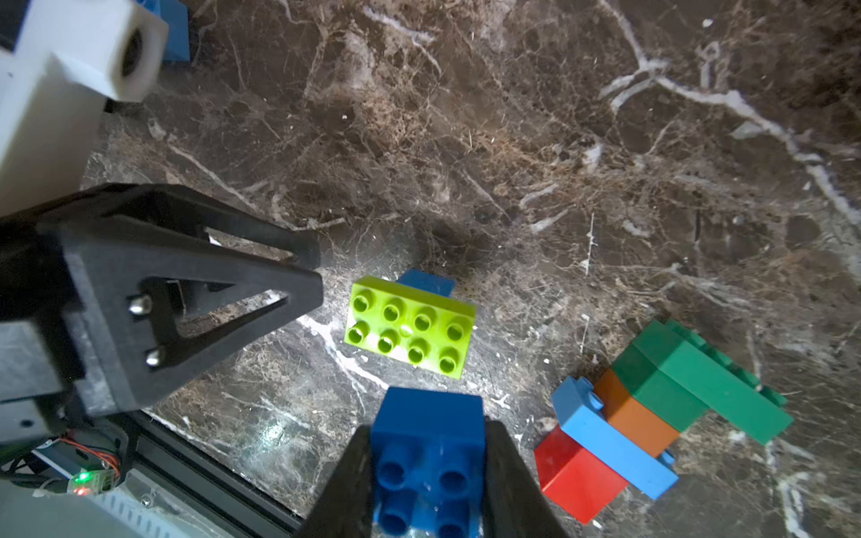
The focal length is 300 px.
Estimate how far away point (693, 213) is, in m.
0.170
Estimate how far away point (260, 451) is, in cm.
26.2
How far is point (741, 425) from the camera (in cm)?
15.5
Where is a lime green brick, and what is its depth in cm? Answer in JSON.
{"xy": [410, 326], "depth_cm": 15.1}
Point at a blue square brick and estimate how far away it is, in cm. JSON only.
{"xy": [431, 465], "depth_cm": 8.1}
